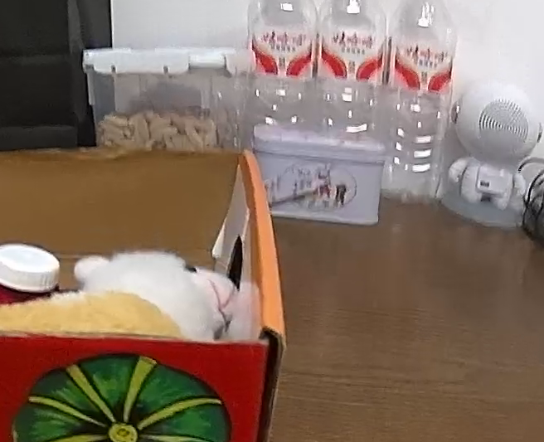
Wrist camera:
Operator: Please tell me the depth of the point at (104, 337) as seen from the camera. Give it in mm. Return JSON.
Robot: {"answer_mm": 142}
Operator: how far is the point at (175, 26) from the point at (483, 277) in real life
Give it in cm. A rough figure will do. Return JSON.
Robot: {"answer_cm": 37}
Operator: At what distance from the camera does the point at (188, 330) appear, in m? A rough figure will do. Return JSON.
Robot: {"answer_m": 0.20}
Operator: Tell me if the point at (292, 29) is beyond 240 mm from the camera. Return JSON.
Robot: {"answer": true}
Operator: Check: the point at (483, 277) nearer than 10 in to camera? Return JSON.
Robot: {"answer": false}
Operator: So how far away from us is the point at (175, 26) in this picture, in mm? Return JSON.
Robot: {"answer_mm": 586}
